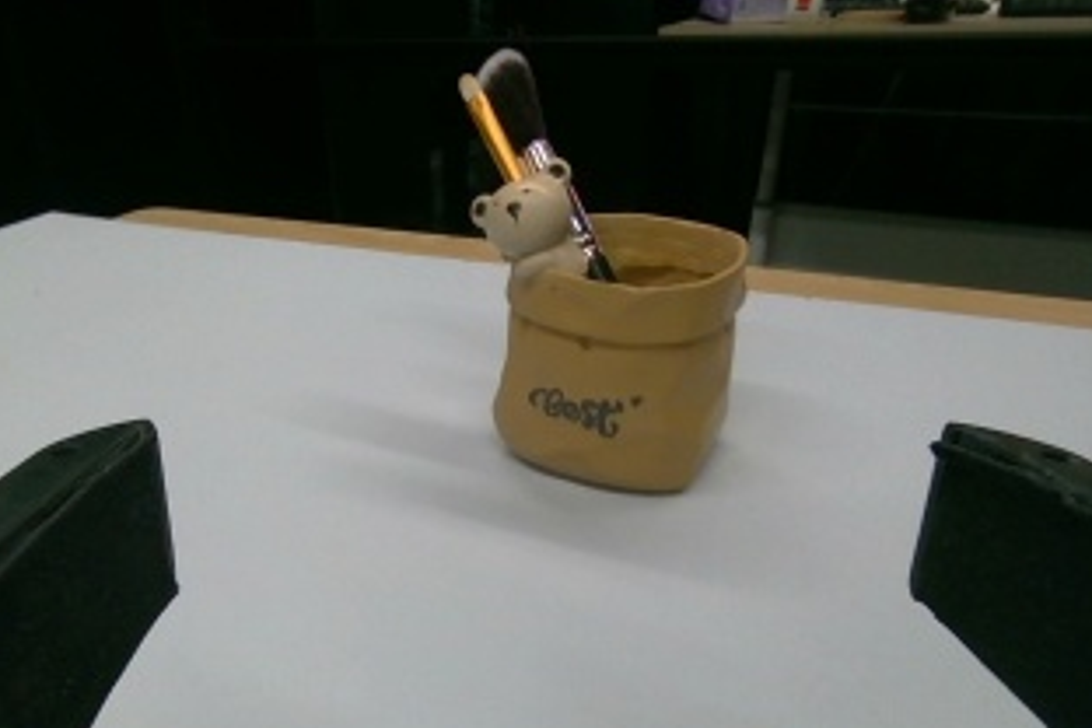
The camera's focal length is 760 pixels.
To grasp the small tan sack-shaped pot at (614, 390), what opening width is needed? 7.3 cm
